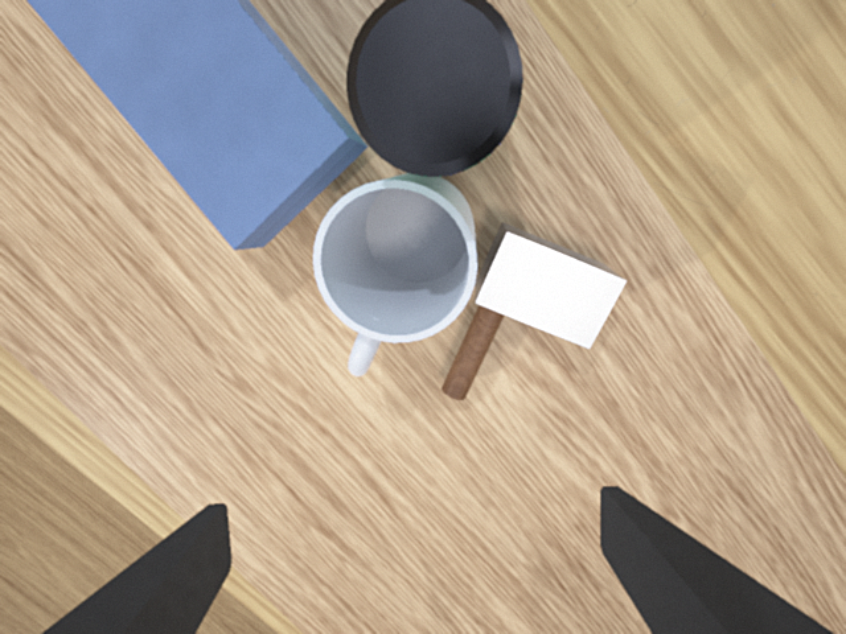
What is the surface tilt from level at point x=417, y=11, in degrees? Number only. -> 0
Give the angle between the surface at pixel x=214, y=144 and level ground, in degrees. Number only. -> 9
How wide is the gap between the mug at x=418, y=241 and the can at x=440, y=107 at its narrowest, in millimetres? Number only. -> 5
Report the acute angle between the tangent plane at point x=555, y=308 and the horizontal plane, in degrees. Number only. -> 0
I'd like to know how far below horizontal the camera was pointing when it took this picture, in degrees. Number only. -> 72
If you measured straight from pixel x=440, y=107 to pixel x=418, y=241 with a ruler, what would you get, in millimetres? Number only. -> 145
